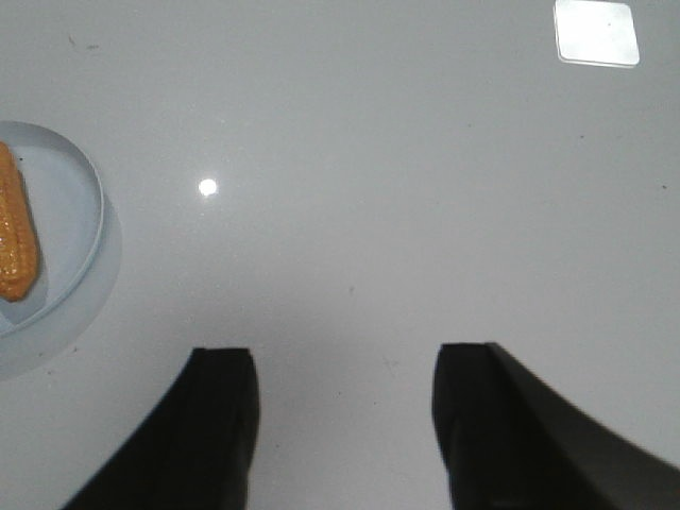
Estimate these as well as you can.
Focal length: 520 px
Q1. What depth does the camera see point (533, 125) at, in millimeters? Answer in JSON.
A1. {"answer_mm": 466}

Q2. What depth does the camera see point (351, 238) at, in millimeters? Answer in JSON.
A2. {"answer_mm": 413}

Q3. What depth does the camera see point (506, 410) at, in millimeters? Answer in JSON.
A3. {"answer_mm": 92}

Q4. What depth does the camera see point (460, 106) at, in millimeters? Answer in JSON.
A4. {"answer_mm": 472}

Q5. What depth does the camera see point (53, 217) at, in millimeters? Answer in JSON.
A5. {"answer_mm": 412}

Q6. What depth does the camera see point (636, 45) at, in millimeters? Answer in JSON.
A6. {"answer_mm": 511}

Q7. Is the separation between point (200, 431) and the camera under 40 mm? Answer in JSON.
A7. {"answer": false}

Q8. How far would I have to move to get from point (506, 410) to point (460, 106) in a straight line, in millimeters? Answer in JSON.
A8. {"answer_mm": 417}

